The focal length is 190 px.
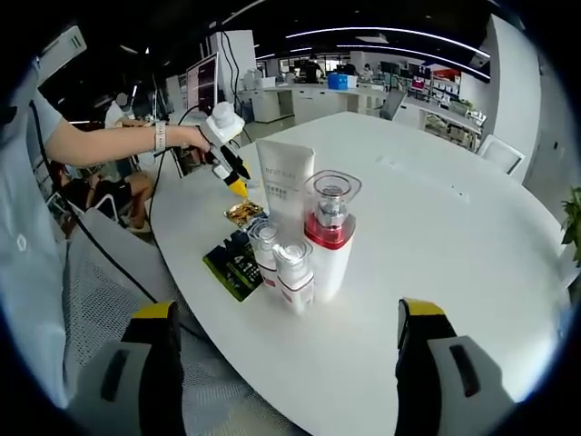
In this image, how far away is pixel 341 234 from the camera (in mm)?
146

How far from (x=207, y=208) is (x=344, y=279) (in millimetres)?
319

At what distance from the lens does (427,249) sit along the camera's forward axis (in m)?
0.261

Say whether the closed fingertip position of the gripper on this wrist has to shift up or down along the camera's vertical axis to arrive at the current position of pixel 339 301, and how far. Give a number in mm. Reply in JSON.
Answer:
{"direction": "down", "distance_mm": 52}

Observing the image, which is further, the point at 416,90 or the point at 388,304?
the point at 416,90

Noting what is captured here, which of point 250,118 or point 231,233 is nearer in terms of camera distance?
point 231,233

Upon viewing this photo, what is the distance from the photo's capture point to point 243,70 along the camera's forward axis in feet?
9.889

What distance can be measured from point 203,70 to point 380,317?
2.728 feet

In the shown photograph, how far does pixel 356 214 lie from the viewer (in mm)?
341

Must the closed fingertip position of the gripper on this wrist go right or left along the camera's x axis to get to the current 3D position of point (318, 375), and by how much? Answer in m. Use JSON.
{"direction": "right", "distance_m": 0.021}

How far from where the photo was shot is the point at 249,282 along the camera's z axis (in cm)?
25.7

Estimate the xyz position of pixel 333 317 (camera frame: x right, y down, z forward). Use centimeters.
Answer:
(5.6, 12.3, 20.9)

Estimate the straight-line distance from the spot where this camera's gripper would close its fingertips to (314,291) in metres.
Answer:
0.078

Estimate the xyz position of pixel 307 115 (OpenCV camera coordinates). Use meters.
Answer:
(0.298, -1.625, 2.734)

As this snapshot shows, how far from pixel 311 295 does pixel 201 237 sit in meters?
0.240

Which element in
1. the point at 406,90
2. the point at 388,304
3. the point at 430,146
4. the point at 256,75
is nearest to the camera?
the point at 388,304

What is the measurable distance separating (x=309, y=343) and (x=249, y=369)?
3.06 inches

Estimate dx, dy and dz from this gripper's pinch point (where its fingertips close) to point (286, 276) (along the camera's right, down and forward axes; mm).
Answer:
(-13, -5, 31)

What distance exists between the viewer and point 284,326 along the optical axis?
20.7 centimetres

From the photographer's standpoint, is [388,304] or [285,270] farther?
[388,304]

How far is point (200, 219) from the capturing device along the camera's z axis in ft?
1.236

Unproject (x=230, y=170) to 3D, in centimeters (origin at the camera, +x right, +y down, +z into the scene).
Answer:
(-12.1, -9.8, 37.5)

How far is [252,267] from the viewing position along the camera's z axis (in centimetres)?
27.5

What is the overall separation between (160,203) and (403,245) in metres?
0.581

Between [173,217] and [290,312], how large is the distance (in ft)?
1.122

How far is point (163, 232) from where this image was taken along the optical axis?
35.7cm

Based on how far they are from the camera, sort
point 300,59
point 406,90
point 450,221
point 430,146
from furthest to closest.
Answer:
point 300,59 → point 406,90 → point 430,146 → point 450,221
